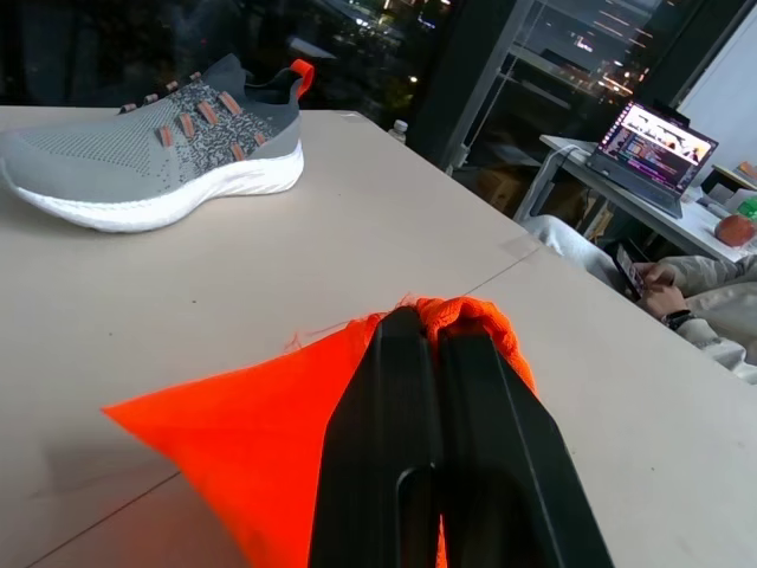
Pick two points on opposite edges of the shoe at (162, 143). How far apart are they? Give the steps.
Physical size ≈ 8.5 cm
Endpoints: (151, 104), (184, 216)
Size in pixels = √((184 − 151)² + (216 − 104)²) = 117 px
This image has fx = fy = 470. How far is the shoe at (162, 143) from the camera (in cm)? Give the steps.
Depth = focal length × physical size ÷ size in pixels = 470 × 8.5 ÷ 117 = 34.1 cm
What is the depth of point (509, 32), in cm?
123.1
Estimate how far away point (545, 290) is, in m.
0.538
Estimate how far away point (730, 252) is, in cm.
119.4
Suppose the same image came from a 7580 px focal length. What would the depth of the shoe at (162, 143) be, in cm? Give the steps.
Depth = focal length × physical size ÷ size in pixels = 7580 × 8.5 ÷ 117 = 550.7 cm
